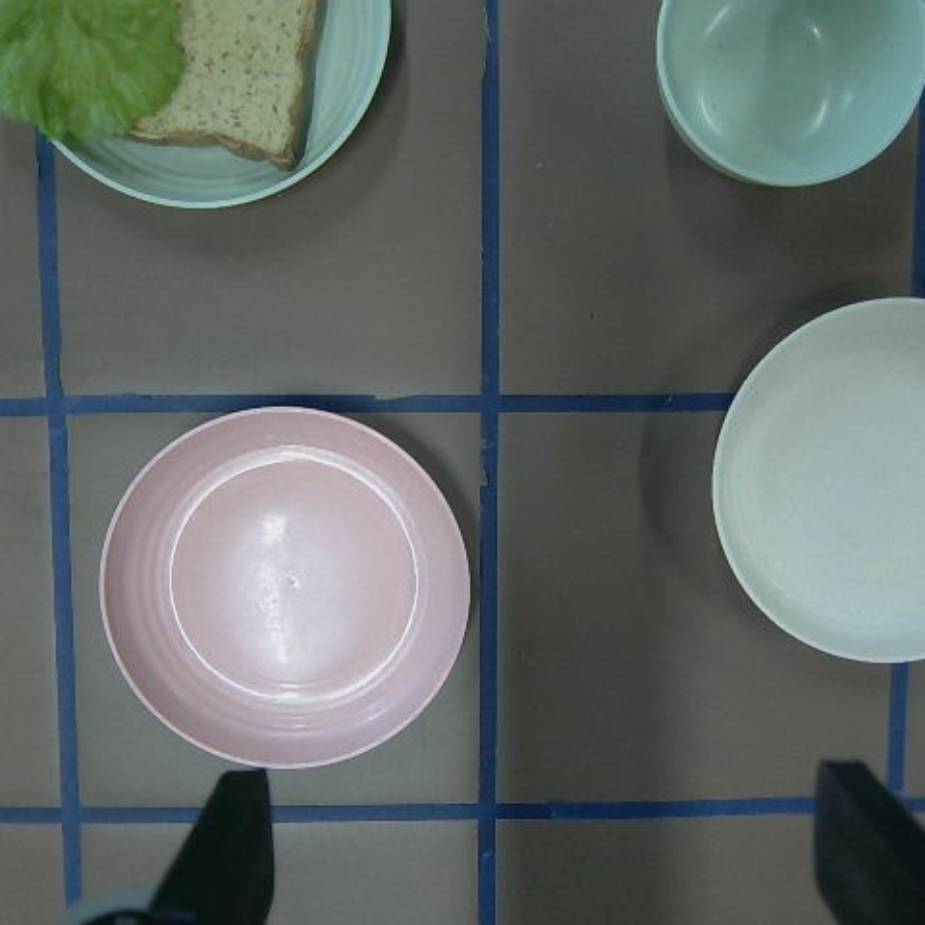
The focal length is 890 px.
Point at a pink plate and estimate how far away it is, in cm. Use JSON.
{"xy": [284, 584], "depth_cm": 50.9}
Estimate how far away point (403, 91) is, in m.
0.488
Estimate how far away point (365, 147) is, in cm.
49.0
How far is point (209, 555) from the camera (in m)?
0.505
